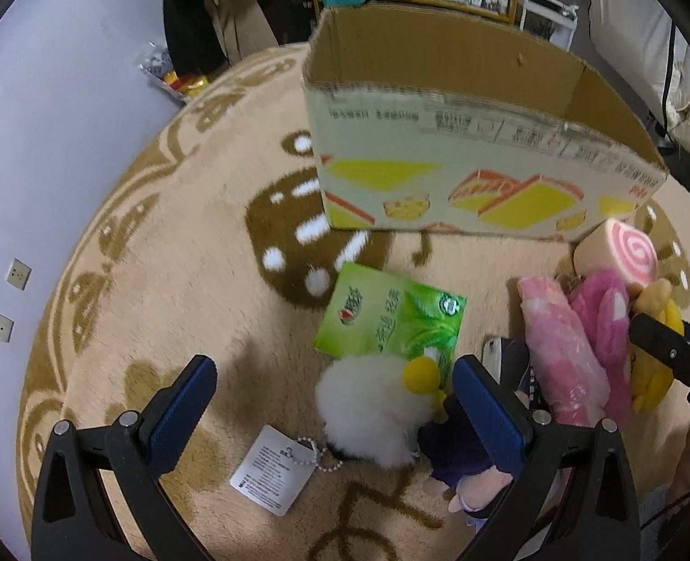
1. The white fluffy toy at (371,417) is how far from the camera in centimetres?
10.6 centimeters or so.
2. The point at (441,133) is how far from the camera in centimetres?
10.3 centimeters or so.
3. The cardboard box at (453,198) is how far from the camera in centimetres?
14.9 centimeters or so.
